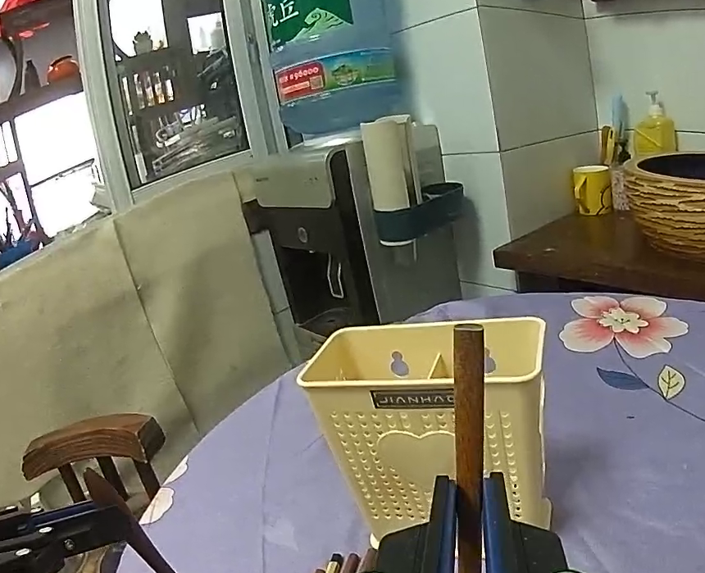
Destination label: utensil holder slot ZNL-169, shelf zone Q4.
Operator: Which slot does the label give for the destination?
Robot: The label gives slot ZNL-169.
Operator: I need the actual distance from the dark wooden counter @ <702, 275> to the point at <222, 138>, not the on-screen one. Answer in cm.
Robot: about 108.7 cm
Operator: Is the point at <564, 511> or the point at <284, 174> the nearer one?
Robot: the point at <564, 511>
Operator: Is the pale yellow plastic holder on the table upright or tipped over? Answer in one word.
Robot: Upright
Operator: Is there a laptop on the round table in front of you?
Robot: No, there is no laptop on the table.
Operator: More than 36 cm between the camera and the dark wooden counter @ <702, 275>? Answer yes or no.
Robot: yes
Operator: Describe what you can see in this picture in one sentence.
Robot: A gripper holds a brown wooden stick in front of a pale yellow perforated holder on a table with a purple floral cloth, with a water dispenser and a dark wooden counter behind it.
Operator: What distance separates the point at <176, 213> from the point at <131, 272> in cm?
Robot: about 16.2 cm
